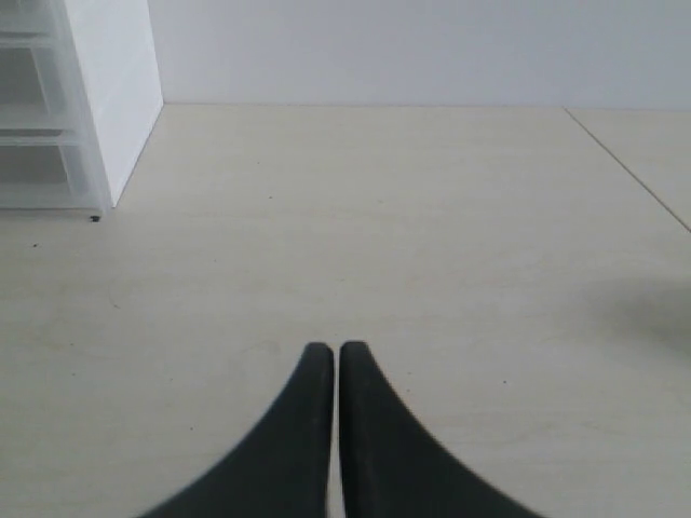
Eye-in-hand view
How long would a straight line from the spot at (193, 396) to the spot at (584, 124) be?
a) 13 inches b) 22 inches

b) 22 inches

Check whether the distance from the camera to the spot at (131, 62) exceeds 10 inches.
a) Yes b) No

a) Yes

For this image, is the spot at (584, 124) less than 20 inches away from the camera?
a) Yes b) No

b) No

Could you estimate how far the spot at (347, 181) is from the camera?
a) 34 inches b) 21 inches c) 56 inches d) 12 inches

b) 21 inches

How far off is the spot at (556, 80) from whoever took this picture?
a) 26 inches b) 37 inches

a) 26 inches

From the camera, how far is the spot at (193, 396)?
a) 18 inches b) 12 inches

b) 12 inches

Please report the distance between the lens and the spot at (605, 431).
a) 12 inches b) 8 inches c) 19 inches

a) 12 inches

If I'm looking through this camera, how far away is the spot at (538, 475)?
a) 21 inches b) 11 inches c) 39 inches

b) 11 inches

